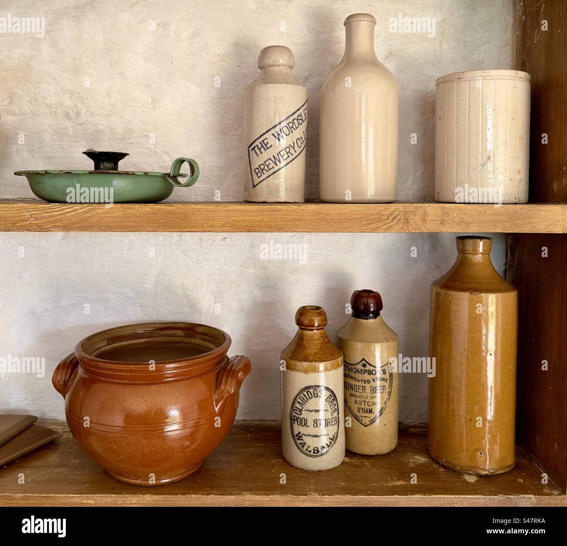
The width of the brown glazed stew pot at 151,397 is 20.3 centimetres.
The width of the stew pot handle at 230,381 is 2.8 centimetres.
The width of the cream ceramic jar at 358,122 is 8.6 centimetres.
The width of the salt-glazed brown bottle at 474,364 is 9.1 centimetres.
